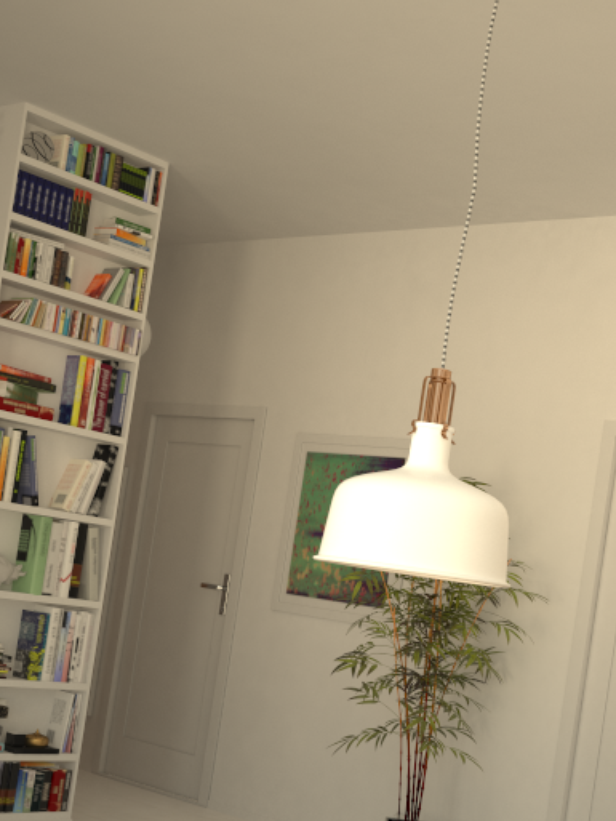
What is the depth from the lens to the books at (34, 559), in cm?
591.4
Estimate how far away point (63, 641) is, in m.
6.016
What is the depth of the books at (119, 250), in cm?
610.3
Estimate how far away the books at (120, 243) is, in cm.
610.4
